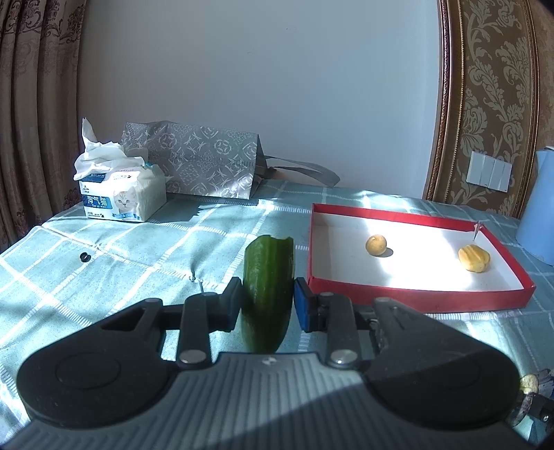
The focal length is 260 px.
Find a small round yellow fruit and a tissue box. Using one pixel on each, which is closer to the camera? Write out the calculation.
Small round yellow fruit: pixel (376, 245), depth ≈ 30.1 cm
Tissue box: pixel (121, 197), depth ≈ 34.5 cm
Comparison: 30.1 < 34.5
Closer to the camera: small round yellow fruit
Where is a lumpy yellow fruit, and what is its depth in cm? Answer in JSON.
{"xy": [473, 258], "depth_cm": 27.5}
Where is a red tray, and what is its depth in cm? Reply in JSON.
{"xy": [416, 294], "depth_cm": 20.7}
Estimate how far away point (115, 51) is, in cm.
67.0
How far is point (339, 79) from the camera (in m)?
0.60
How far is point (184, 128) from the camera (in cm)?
43.2
